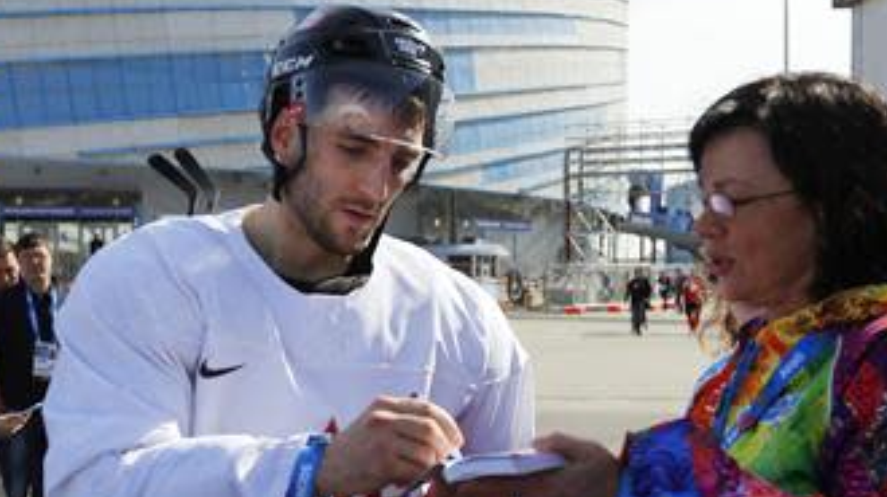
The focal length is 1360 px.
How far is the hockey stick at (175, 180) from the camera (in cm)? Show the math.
Endpoints: (148, 155), (195, 213)
Physical span ~ 18.3 cm
Span in the image = sqrt((195 - 148)**2 + (213 - 155)**2) = 75 px
Distance = focal length * physical span / span in the image = 1360 * 18.3 / 75 = 331.8 cm
